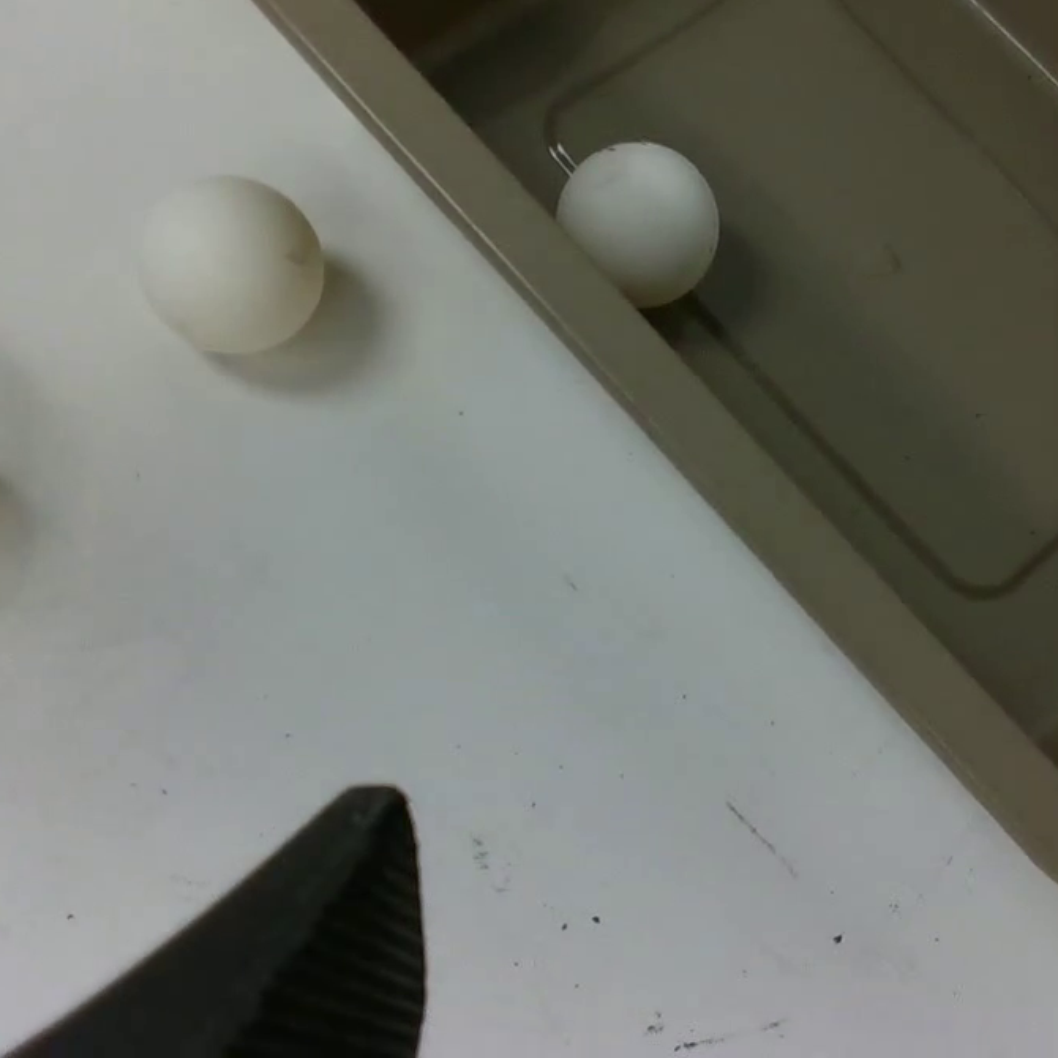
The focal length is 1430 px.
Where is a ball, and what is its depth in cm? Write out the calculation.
Location: (232, 266)
Edge pixels: (191, 185), (272, 346)
Apparent size = √((272 - 191)² + (346 - 185)²) = 180 px
True size ≈ 3.9 cm
Distance from the camera = focal length · true size / apparent size = 1430 · 3.9 / 180 = 31.0 cm
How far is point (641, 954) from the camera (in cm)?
31.9
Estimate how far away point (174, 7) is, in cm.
37.4
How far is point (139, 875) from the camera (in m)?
0.30
